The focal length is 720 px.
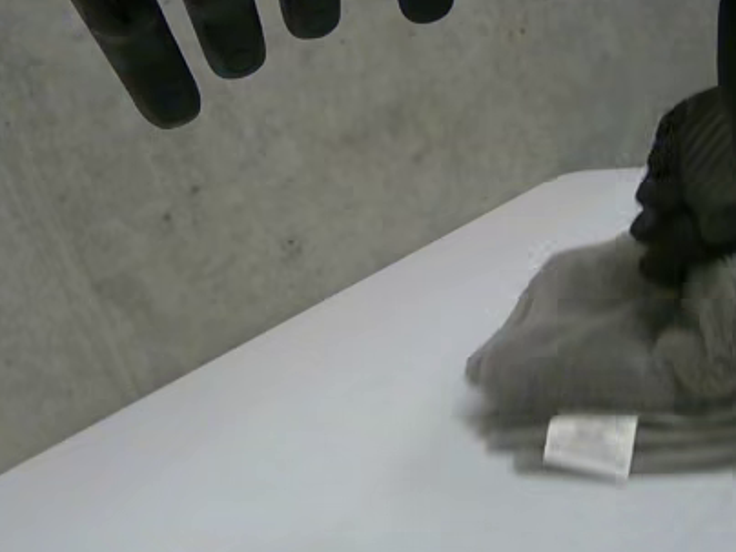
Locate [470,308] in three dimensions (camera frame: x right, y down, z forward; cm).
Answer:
(9.3, 3.0, 63.8)

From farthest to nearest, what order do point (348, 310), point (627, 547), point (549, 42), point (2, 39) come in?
point (549, 42) > point (348, 310) > point (2, 39) > point (627, 547)

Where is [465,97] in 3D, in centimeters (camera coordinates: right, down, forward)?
(12.7, -23.1, 91.6)

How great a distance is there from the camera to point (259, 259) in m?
0.781

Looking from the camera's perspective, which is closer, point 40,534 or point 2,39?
point 40,534

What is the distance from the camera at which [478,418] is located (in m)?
0.456

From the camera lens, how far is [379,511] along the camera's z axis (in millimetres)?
398

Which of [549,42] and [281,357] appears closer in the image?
[281,357]

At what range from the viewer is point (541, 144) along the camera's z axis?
1000 mm

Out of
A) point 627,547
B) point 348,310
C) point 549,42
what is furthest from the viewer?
point 549,42

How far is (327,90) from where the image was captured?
2.655 ft

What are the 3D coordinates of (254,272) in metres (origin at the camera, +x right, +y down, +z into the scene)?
(-0.119, -0.004, 0.778)

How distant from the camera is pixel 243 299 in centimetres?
77.4

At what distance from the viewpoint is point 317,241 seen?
2.678ft

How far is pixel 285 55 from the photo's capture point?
0.778m

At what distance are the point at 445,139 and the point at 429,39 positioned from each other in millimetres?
124

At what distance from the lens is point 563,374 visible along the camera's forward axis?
0.400 meters

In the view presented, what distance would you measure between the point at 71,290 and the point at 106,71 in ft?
0.670

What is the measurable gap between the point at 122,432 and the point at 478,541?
1.317 ft

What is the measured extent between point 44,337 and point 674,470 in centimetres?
55.4

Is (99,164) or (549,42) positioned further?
(549,42)

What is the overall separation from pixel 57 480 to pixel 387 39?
0.576m

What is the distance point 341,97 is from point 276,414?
1.317 feet
